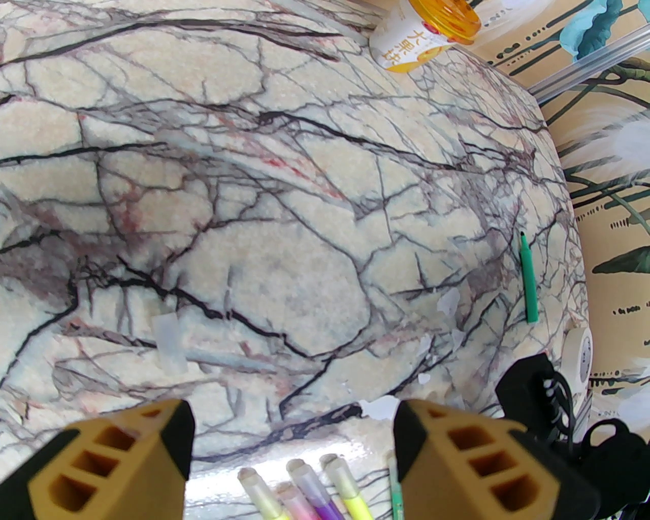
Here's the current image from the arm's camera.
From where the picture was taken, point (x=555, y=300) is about 0.399 meters away.
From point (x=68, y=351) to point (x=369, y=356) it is 0.207 meters.
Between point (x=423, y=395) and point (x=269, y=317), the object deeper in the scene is point (x=423, y=395).
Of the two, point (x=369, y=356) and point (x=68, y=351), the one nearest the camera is point (x=68, y=351).
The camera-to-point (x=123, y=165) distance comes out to 0.193 meters.
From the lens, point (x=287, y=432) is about 0.203 meters away.
